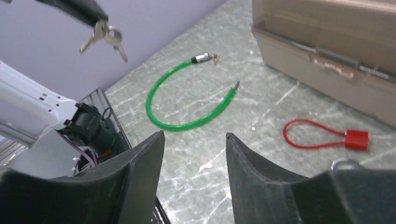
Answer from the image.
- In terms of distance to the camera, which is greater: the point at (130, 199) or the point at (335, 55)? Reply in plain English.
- I'd go with the point at (335, 55).
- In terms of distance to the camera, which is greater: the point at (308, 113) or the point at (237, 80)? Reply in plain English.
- I'd go with the point at (237, 80).
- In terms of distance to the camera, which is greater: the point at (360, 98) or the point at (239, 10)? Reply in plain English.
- I'd go with the point at (239, 10).
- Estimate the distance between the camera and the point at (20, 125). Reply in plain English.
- It's 67.6 cm away.
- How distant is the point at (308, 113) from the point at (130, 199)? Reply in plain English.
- About 42.9 cm apart.
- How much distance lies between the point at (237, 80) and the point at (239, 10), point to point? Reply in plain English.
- About 36.2 cm, straight-line.
